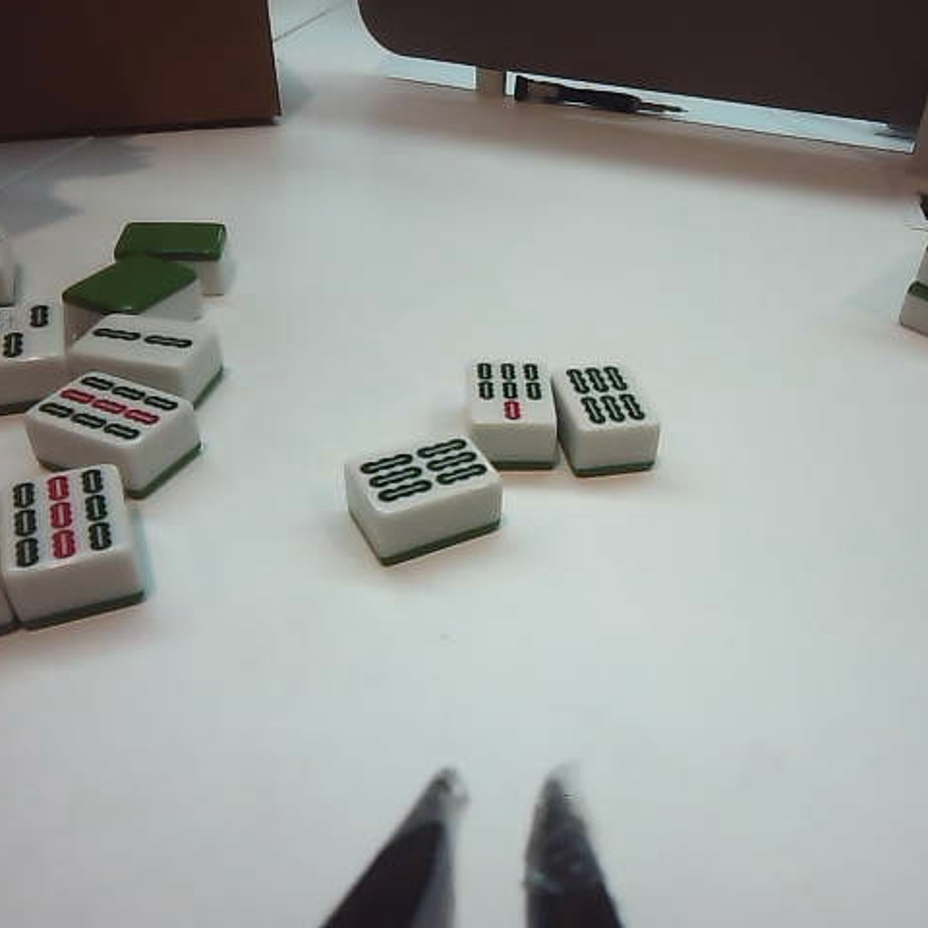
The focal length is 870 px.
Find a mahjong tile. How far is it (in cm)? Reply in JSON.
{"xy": [424, 497], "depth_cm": 28.8}
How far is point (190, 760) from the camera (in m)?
0.230
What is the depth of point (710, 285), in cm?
48.6
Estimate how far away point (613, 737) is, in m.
0.245
